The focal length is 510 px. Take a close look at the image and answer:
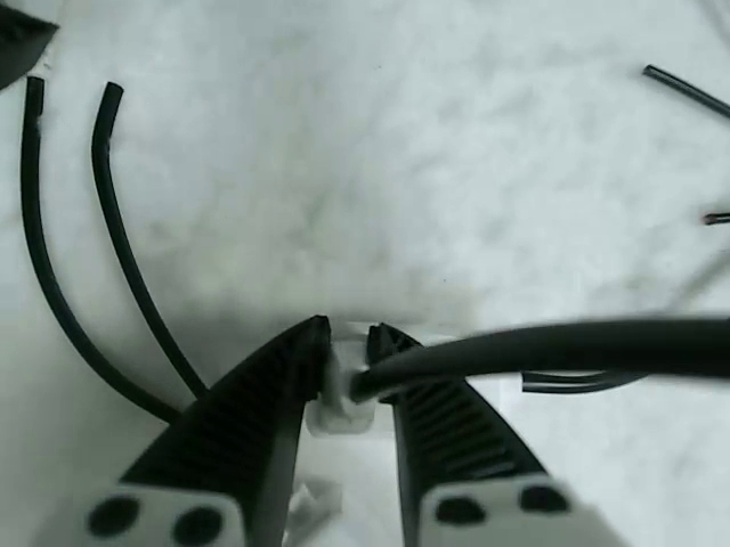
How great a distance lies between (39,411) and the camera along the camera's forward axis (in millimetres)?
139

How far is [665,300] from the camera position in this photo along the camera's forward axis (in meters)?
0.153

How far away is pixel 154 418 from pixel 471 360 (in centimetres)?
10.7

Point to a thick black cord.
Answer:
[548, 345]

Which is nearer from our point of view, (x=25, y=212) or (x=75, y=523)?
(x=75, y=523)

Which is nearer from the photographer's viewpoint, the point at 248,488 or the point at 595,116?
the point at 248,488

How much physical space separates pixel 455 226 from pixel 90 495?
109mm

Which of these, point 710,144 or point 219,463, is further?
point 710,144

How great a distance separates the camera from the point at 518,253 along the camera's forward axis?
151 millimetres

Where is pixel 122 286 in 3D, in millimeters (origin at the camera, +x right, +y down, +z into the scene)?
(-70, 4, 143)

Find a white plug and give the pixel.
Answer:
(338, 399)

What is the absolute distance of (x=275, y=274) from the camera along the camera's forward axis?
147 millimetres

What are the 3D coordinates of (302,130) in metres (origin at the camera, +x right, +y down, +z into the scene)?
(-0.021, -0.041, 0.147)

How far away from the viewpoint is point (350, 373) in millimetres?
121

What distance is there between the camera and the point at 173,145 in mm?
144

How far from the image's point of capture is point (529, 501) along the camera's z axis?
3.07 inches

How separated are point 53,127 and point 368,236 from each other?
9.1 centimetres

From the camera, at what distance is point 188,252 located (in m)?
0.144

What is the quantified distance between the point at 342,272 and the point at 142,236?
0.185 ft
